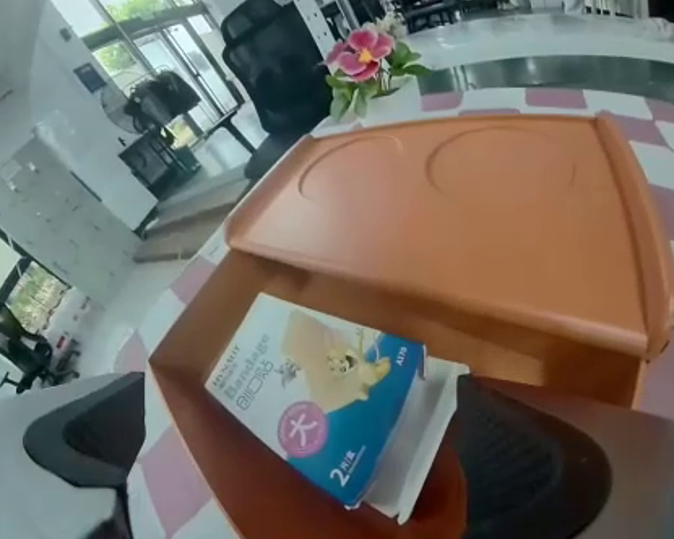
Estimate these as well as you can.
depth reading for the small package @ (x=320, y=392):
12.7 cm
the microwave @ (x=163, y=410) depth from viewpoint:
Microwave not found
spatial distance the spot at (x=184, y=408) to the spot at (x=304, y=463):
8.6 cm
